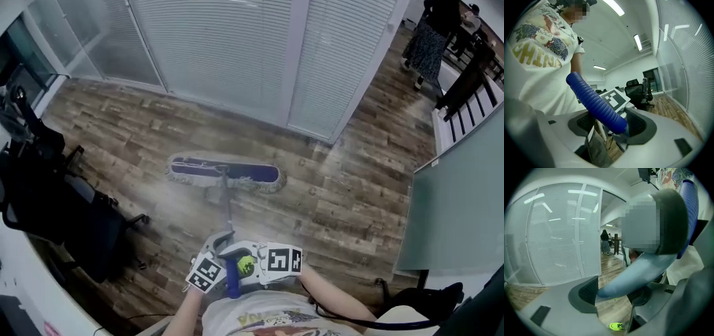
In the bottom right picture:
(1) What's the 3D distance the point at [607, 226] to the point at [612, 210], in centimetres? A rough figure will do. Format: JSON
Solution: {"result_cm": 223}
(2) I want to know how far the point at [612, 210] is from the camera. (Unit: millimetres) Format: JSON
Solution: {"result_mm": 2767}
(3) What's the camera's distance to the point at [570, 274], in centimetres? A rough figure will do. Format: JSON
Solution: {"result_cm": 93}
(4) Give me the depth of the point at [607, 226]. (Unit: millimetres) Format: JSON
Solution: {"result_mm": 4948}
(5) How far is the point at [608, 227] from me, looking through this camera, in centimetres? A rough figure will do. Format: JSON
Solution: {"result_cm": 501}
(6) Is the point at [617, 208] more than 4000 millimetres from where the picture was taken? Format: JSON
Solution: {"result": false}
